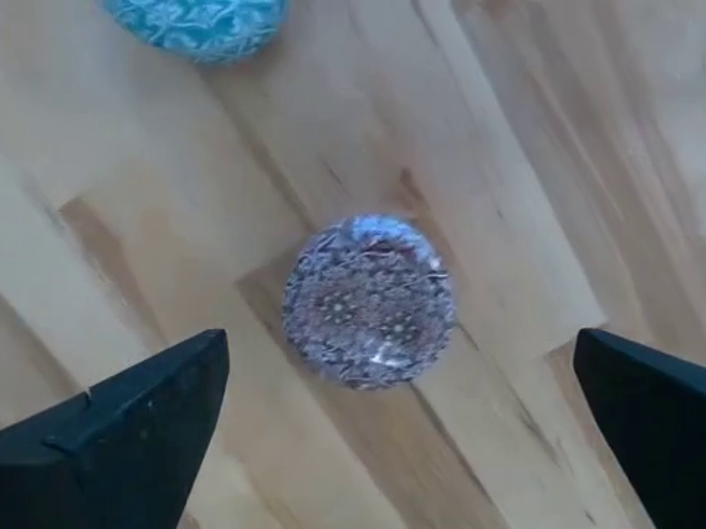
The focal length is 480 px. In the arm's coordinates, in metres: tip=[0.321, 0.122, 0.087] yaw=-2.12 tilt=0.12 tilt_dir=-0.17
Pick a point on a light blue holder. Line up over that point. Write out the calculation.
Light blue holder: at (200, 27)
Spot straight below the gripper: (404, 281)
Error right in the image: about -0.062 m
Error up in the image: about 0.080 m
Image right, in the arm's axes = (cos(yaw), sin(yaw)) = (cos(-2.12), sin(-2.12)) = (-0.522, -0.853)
Image up, in the arm's axes = (-sin(yaw), cos(yaw)) = (0.853, -0.522)
Move = error right * image right + error up * image up = -0.062 * (-0.522, -0.853) + 0.080 * (0.853, -0.522) = (0.101, 0.011) m
Target = tip + move = (0.321, 0.122) + (0.101, 0.011) = (0.422, 0.133) m
Distance to move = sqrt(0.101^2 + 0.011^2) = 0.102 m
Already lined up (within 0.02 m)? 0.102 >= 0.02, so no
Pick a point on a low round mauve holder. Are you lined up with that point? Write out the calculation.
Low round mauve holder: at (369, 300)
Spot straight below the gripper: (404, 281)
Error right in the image: about -0.012 m
Error up in the image: about -0.006 m
Image right, in the arm's axes = (cos(yaw), sin(yaw)) = (cos(-2.12), sin(-2.12)) = (-0.522, -0.853)
Image up, in the arm's axes = (-sin(yaw), cos(yaw)) = (0.853, -0.522)
Move = error right * image right + error up * image up = -0.012 * (-0.522, -0.853) + (-0.006) * (0.853, -0.522) = (0.001, 0.013) m
Target = tip + move = (0.321, 0.122) + (0.001, 0.013) = (0.322, 0.135) m
Distance to move = sqrt(0.001^2 + 0.013^2) = 0.013 m
Lined up (within 0.02 m)? 0.013 < 0.02, so yes
